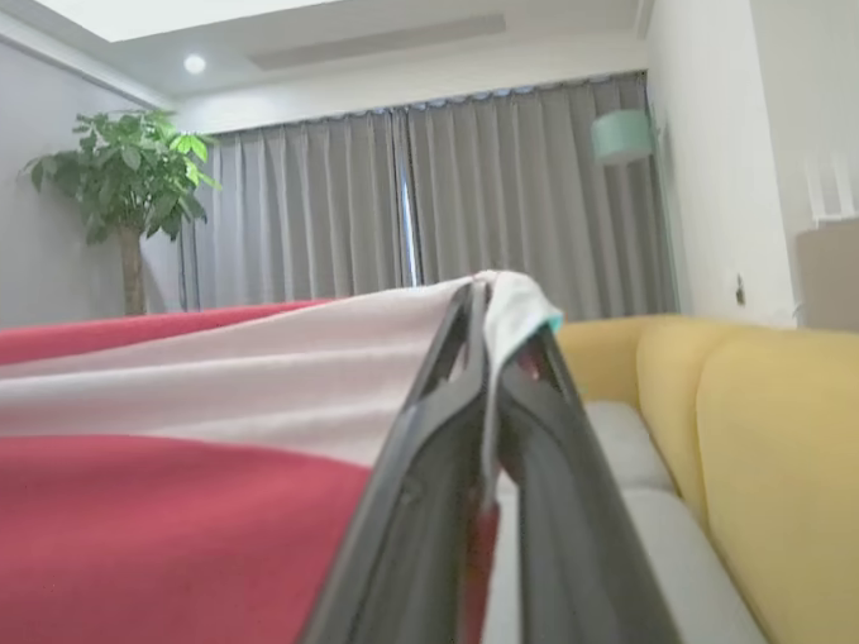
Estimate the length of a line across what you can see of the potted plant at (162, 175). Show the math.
Real size ≈ 75.1 cm
Edges: (86, 232), (205, 145)
Size in pixels = sqrt((205 - 86)^2 + (232 - 145)^2) = 147 px
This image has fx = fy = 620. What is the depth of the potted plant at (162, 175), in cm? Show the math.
Distance = focal length * real size / size in pixels = 620 * 75.1 / 147 = 316.7 cm
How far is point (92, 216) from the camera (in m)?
3.209
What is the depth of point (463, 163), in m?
3.730
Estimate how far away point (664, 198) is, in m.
3.479
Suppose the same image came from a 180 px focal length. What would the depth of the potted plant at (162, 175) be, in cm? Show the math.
Distance = focal length * real size / size in pixels = 180 * 75.1 / 147 = 92.0 cm
